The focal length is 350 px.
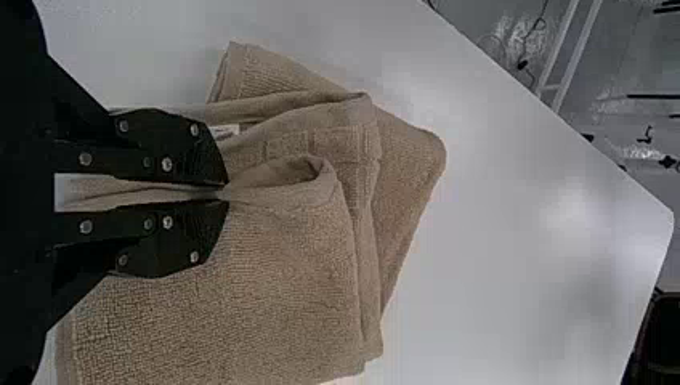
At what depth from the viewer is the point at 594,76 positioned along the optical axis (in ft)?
5.931

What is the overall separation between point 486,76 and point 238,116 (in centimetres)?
23.8

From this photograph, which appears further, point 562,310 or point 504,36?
point 504,36

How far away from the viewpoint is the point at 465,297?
360 mm

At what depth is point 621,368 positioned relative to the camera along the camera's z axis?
0.562 metres

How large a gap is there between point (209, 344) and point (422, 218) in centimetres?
20.3

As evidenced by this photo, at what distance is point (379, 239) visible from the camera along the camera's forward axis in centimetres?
26.8

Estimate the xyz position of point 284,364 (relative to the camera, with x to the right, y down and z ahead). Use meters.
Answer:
(-0.036, 0.103, 0.205)

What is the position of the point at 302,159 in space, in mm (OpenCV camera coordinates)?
(-25, -19, 206)

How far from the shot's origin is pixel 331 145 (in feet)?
0.702

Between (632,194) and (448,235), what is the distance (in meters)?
0.352

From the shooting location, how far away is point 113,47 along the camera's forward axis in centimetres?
19.2

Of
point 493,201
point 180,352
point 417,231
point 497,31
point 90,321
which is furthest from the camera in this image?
point 497,31

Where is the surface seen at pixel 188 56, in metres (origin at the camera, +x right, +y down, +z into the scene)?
(-0.095, -0.081, 0.209)

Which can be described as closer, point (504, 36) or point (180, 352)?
point (180, 352)

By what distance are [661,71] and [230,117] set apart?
9.299 ft

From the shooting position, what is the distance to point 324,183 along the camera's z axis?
0.195m

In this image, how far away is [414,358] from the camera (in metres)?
0.340

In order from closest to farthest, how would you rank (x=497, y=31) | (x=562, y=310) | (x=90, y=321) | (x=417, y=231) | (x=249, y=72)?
(x=90, y=321), (x=249, y=72), (x=417, y=231), (x=562, y=310), (x=497, y=31)

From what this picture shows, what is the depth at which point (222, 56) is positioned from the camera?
21.8 cm

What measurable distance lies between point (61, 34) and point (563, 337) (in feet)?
1.953

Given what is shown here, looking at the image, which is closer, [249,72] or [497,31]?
[249,72]

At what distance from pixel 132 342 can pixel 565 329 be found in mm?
510
